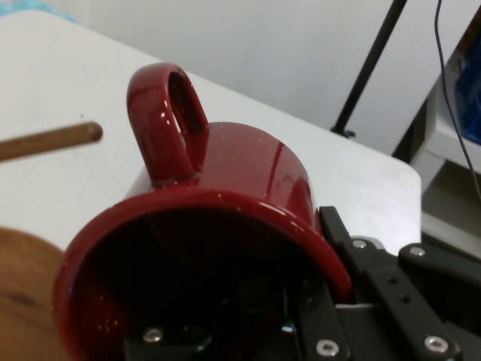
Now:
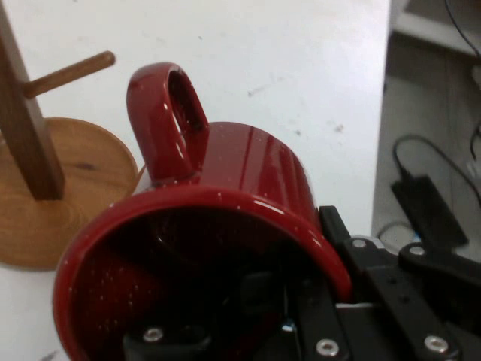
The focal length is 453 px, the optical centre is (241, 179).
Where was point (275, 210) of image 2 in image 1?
moved
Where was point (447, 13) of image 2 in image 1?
[459, 222]
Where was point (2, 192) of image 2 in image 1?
out of view
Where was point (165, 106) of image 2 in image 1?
moved
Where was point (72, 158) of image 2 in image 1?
[7, 286]
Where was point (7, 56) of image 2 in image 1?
out of view
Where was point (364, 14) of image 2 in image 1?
[395, 192]
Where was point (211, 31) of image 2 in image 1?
hidden
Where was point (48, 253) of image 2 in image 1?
out of view
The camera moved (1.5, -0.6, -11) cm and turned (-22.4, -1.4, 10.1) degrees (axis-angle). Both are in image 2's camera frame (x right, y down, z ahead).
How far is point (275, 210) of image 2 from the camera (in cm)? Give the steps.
Match in image 1: it moved, so can't triangulate
Estimated depth ~ 12.6 cm
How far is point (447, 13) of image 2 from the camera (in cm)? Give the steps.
Match in image 1: (459, 222)
Lens distortion: small
Without the rotation = (459, 222) rotated by (22.4, 1.4, -10.1) degrees = (474, -3)
Parallax in x = 474 - 447 = 27 px
Pixels from centre = 474 - 241 = 233 px
Depth = (focal length * move right - pixels from centre * move ahead) / parallax = (453 * 1.5 - 233 * (-11)) / 27 = (679.5 - (-2563)) / 27 = 3242.5 / 27 = 120.1 cm
